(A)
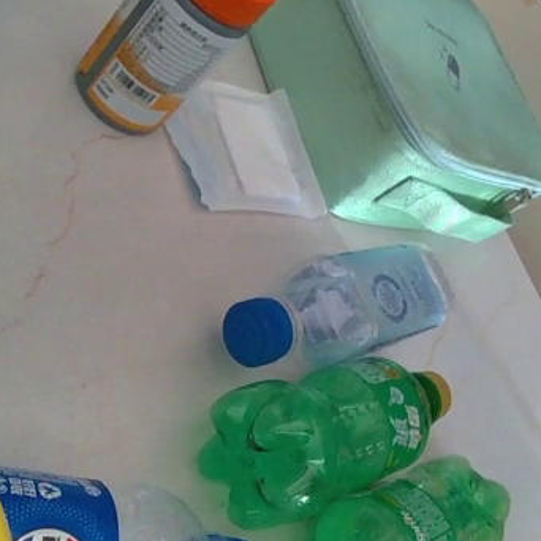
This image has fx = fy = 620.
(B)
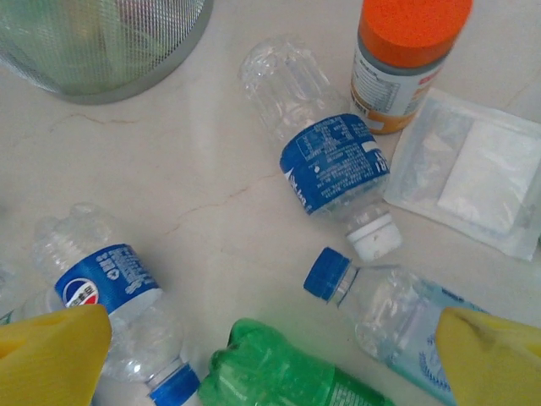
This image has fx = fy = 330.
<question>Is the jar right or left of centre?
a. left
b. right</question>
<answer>b</answer>
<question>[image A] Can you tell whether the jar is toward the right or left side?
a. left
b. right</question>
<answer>a</answer>
